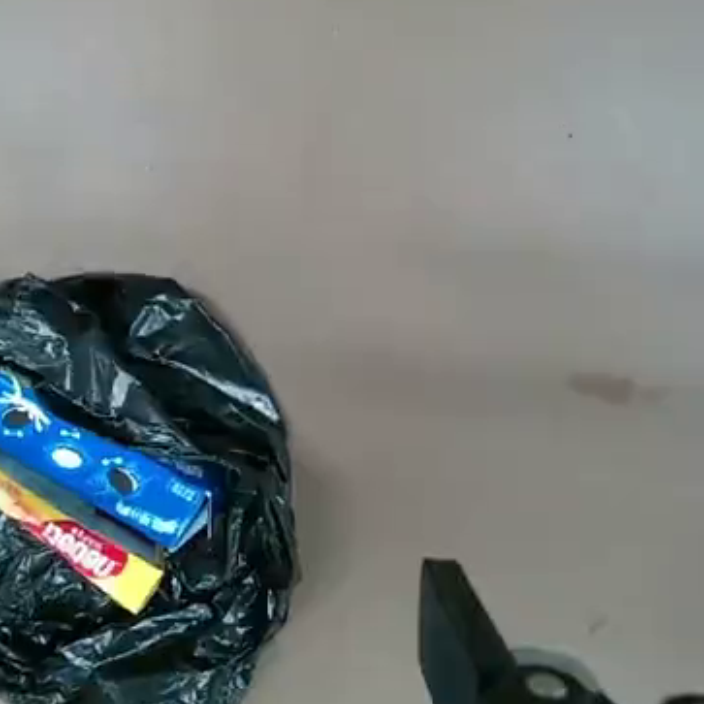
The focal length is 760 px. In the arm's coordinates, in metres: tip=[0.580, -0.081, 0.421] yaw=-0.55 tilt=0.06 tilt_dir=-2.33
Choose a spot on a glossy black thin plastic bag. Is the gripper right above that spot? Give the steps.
Glossy black thin plastic bag: pixel (183, 414)
Going straight down, the gripper lands at: (247, 292)
Gap right in the picture ≈ -0.043 m
Gap up in the picture ≈ -0.076 m
Picture right, in the arm's axes = (cos(yaw), sin(yaw)) = (cos(-0.55), sin(-0.55)) = (0.853, -0.523)
Picture up, in the arm's axes = (-sin(yaw), cos(yaw)) = (0.523, 0.853)
Move = gap right × picture right + gap up × picture up = -0.043 × (0.853, -0.523) + (-0.076) × (0.523, 0.853) = (-0.076, -0.042) m
Target = tip + move = (0.580, -0.081) + (-0.076, -0.042) = (0.504, -0.123) m
Length of the move = √((-0.076)² + (-0.042)²) = 0.087 m
Lined up (within 0.02 m)? 0.087 ≥ 0.02, so no
